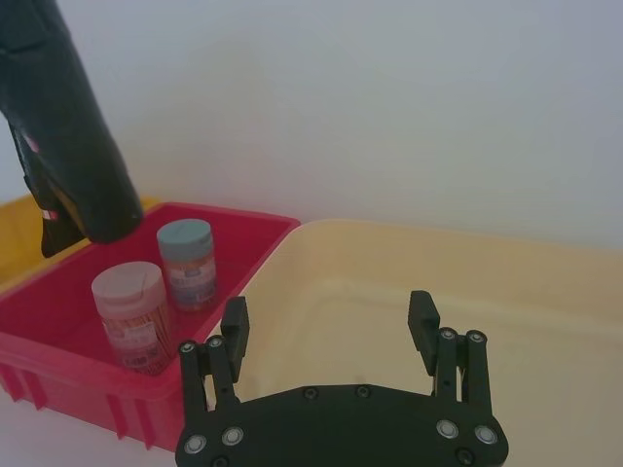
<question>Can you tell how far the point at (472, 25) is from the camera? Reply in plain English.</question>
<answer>In camera coordinates, the point at (472, 25) has a depth of 0.31 metres.</answer>
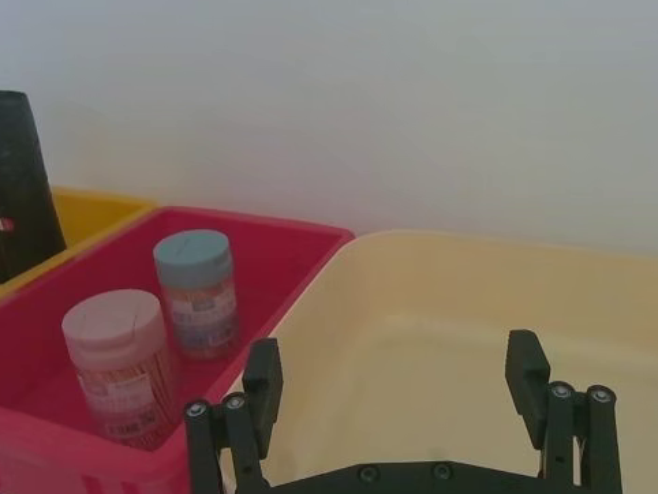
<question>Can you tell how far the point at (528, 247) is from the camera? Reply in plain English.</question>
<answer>In camera coordinates, the point at (528, 247) has a depth of 0.36 metres.</answer>
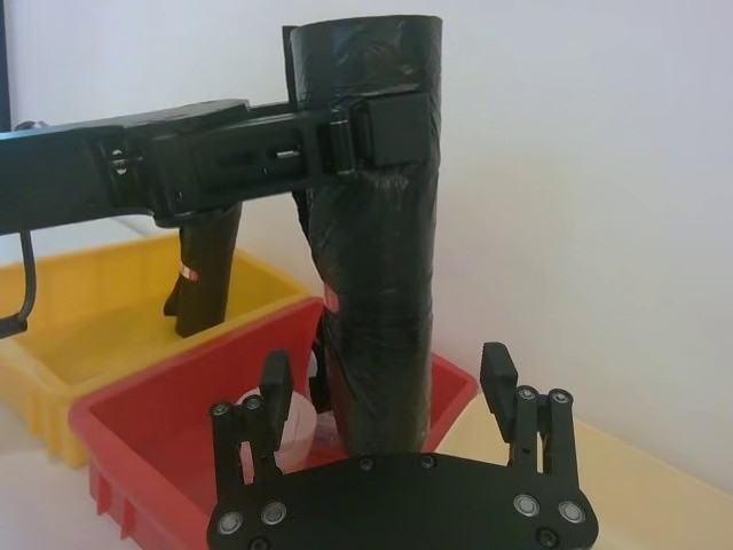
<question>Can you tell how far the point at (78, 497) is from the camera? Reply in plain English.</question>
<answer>In camera coordinates, the point at (78, 497) has a depth of 0.28 metres.</answer>
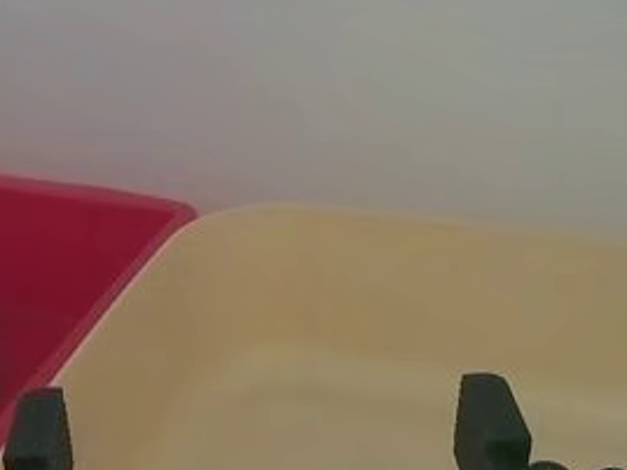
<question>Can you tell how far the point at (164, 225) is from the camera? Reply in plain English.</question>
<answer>In camera coordinates, the point at (164, 225) has a depth of 0.40 metres.</answer>
